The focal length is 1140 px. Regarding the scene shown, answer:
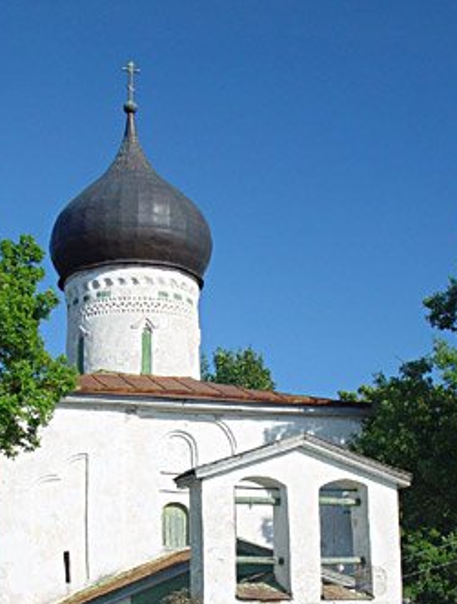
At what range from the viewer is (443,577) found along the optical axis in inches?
733

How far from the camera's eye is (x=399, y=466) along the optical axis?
804 inches

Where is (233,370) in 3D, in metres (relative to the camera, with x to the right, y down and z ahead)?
(0.20, 2.49, 41.42)

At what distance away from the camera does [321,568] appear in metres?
17.5

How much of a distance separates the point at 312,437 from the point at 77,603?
16.4ft

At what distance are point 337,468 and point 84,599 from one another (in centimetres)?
485

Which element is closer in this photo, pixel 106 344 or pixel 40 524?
pixel 40 524

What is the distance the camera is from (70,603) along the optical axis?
760 inches

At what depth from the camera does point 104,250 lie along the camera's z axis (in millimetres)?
25894

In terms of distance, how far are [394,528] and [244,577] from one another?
2.63 meters

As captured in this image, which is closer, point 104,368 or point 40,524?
point 40,524

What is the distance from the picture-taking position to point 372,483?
56.3ft

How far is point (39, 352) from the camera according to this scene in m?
17.0

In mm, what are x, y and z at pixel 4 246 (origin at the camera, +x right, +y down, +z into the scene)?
(-3353, -824, 17110)

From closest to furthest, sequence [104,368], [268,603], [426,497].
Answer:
[268,603] < [426,497] < [104,368]

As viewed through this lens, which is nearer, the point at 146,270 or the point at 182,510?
the point at 182,510

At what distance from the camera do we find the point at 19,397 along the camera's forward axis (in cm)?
1651

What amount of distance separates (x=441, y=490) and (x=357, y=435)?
3.43 m

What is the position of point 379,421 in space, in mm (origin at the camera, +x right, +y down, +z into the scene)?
(2799, 2207, 20981)

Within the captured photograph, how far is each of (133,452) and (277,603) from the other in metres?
6.31

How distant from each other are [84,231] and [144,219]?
1.42 meters

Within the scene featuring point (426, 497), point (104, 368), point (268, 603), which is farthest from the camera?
point (104, 368)

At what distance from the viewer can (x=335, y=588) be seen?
56.0ft
